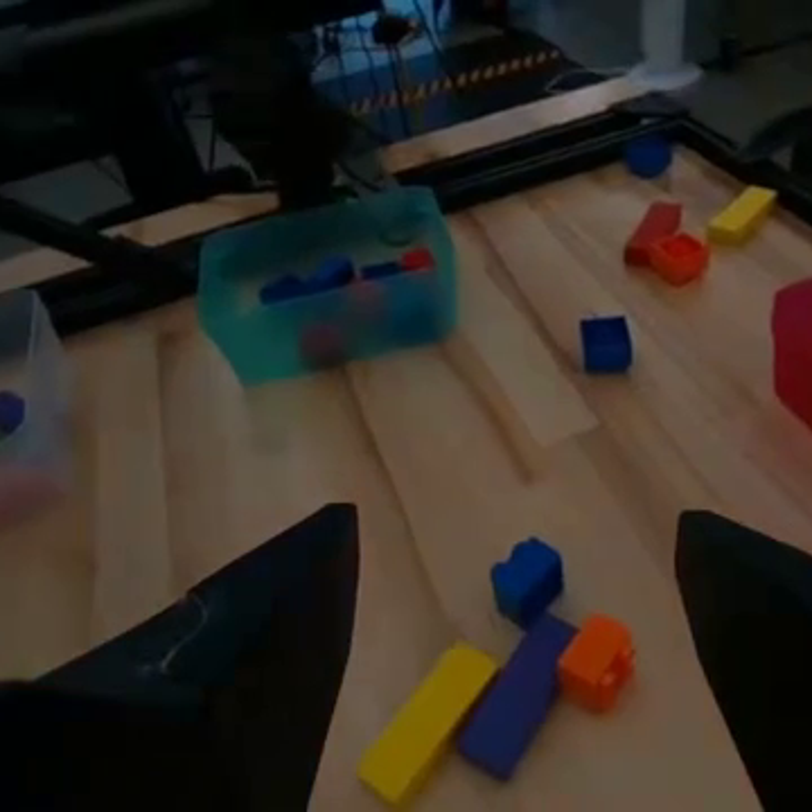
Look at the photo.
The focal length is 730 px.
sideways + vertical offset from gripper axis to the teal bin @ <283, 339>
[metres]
The gripper should go 0.135 metres to the left and 0.080 metres down.

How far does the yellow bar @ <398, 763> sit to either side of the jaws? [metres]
0.036 metres to the left or so.

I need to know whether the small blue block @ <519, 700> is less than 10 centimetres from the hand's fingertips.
No

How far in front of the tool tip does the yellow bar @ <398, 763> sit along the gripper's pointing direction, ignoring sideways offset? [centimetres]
14.4 centimetres more.

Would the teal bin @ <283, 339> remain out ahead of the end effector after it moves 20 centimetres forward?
Yes

